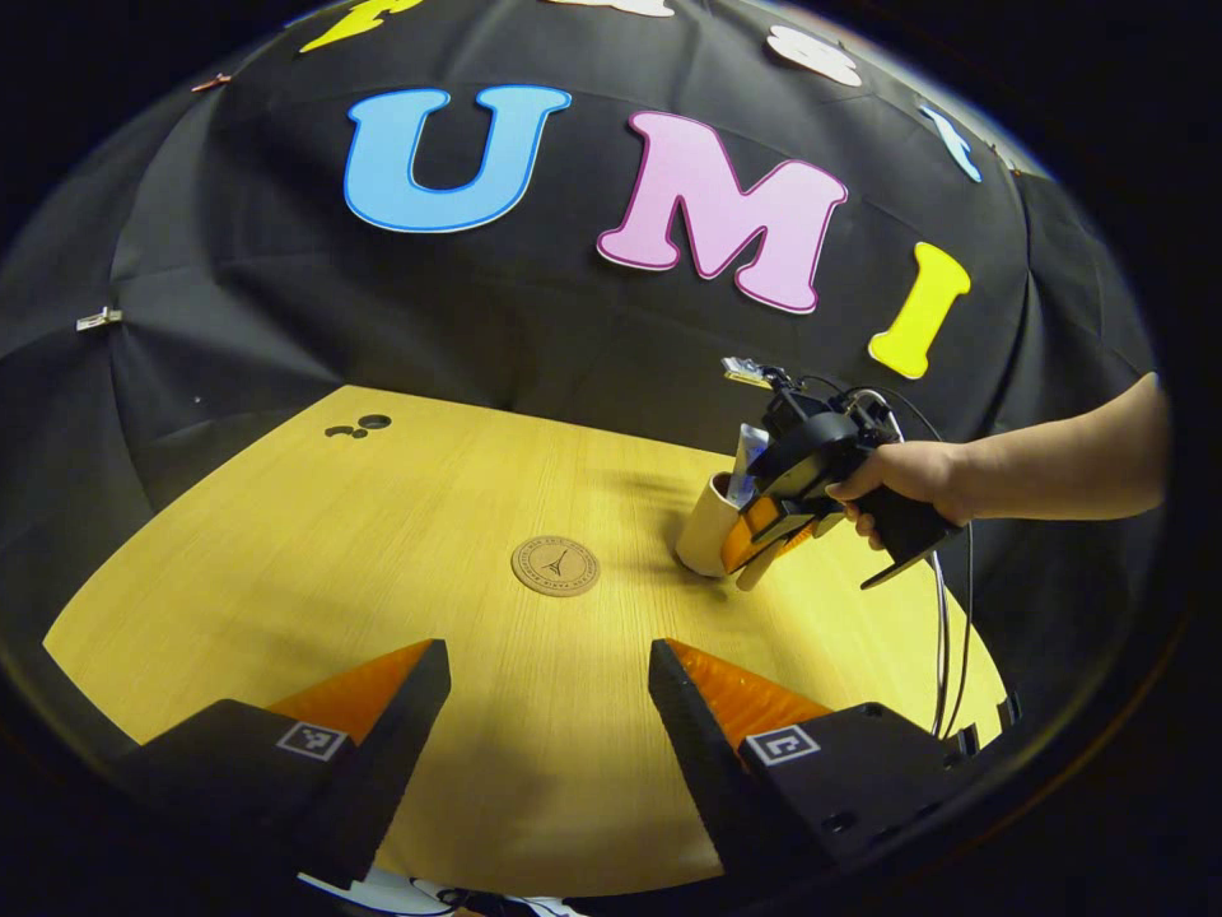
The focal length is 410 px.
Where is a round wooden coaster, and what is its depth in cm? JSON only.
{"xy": [553, 562], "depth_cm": 42.0}
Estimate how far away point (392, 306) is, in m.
0.58
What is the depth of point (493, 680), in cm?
28.1
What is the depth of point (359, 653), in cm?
27.3
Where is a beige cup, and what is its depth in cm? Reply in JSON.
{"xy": [712, 517], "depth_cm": 39.6}
